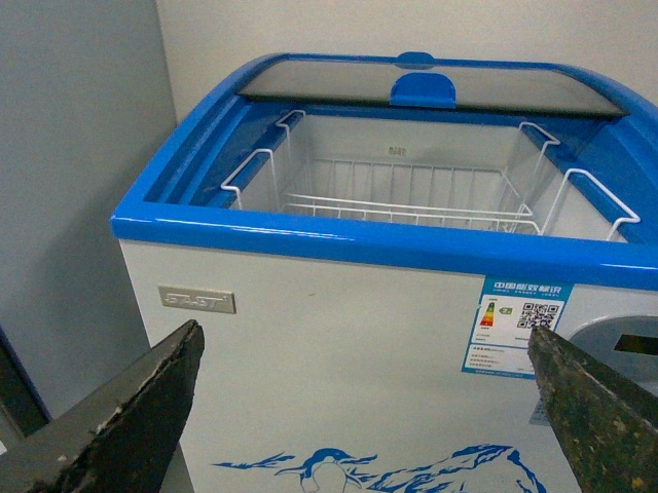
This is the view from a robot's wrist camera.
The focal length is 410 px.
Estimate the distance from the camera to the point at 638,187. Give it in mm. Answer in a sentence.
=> The depth is 414 mm.
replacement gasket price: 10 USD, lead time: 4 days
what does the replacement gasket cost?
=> 10 USD
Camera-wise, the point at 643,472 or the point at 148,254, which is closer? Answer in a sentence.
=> The point at 643,472 sits closer.
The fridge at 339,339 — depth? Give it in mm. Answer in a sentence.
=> It's 368 mm away.
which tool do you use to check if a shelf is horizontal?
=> A spirit level
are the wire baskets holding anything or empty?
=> They look empty.
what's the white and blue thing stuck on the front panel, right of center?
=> An energy label with a QR code
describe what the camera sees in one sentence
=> A white chest freezer with a blue rim and wire baskets inside stands against a pale wall, with two dark gripper fingers in the foreground.
